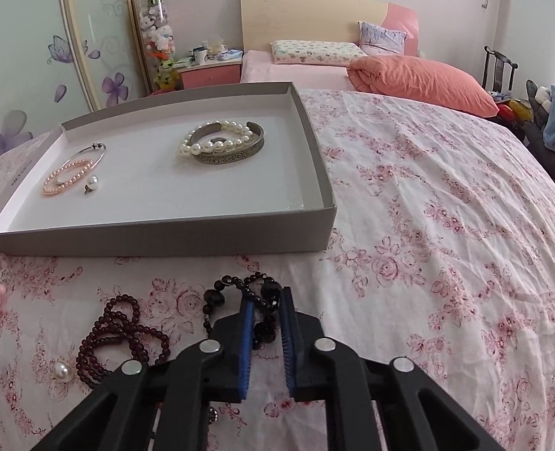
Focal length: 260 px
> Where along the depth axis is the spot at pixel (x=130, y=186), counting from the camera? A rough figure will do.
19 cm.
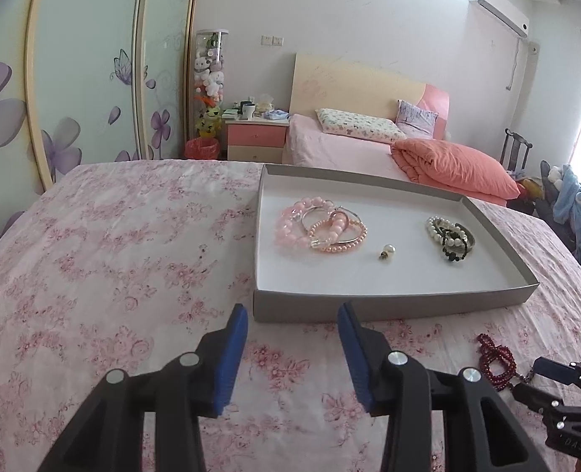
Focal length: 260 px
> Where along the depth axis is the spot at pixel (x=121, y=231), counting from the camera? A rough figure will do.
24 cm.
